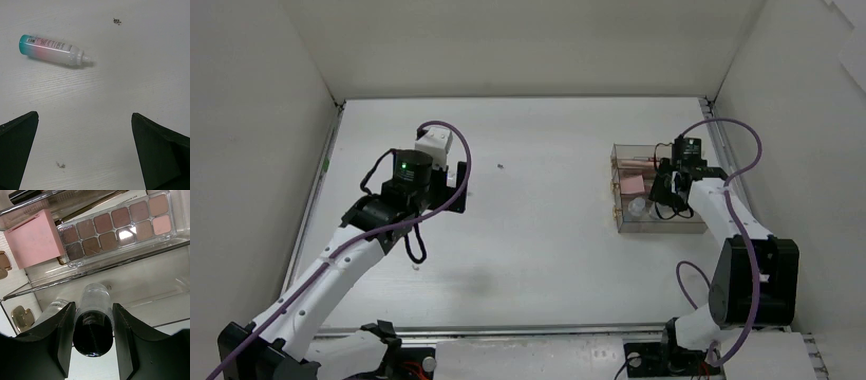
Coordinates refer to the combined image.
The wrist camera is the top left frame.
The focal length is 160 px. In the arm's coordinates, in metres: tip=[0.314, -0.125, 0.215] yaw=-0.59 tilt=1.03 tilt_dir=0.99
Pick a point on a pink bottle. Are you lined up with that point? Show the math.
Pink bottle: at (53, 49)
Going straight down, the gripper lands at: (88, 118)
Gap right in the picture: about -0.072 m
Gap up in the picture: about 0.140 m
Picture right, in the arm's axes = (cos(yaw), sin(yaw)) = (cos(-0.59), sin(-0.59)) = (0.831, -0.556)
Picture up, in the arm's axes = (-sin(yaw), cos(yaw)) = (0.556, 0.831)
Move = gap right * picture right + gap up * picture up = -0.072 * (0.831, -0.556) + 0.140 * (0.556, 0.831) = (0.018, 0.156) m
Goal = tip + move = (0.314, -0.125) + (0.018, 0.156) = (0.332, 0.031) m
Distance to move = sqrt(0.018^2 + 0.156^2) = 0.157 m
Lined up (within 0.02 m)? 0.157 >= 0.02, so no
